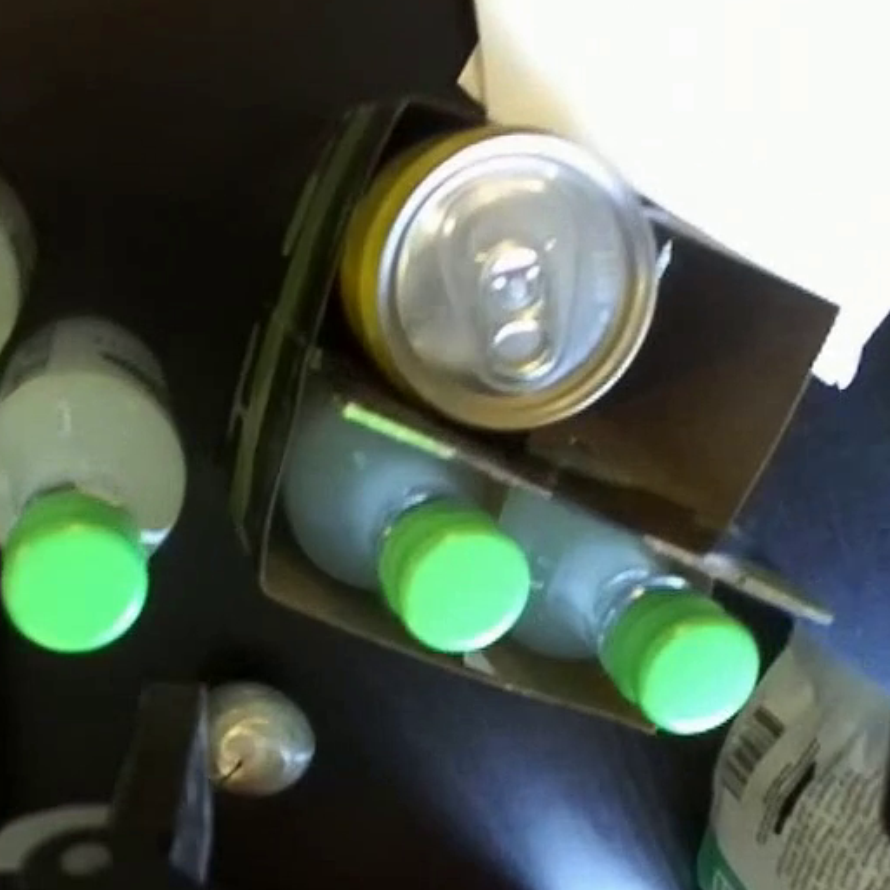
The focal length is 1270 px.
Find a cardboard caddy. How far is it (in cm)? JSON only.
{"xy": [659, 459], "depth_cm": 31.3}
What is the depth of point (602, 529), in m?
0.27
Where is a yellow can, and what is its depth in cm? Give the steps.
Location: (496, 254)
Edges: (419, 398), (581, 148)
Span in the image = sqrt((581 - 419)**2 + (398 - 148)**2) = 298 px
Actual span ~ 5.5 cm
Distance from the camera = focal length * actual span / span in the image = 1270 * 5.5 / 298 = 23.4 cm
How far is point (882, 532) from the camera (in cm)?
44.2
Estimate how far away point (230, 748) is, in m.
0.40
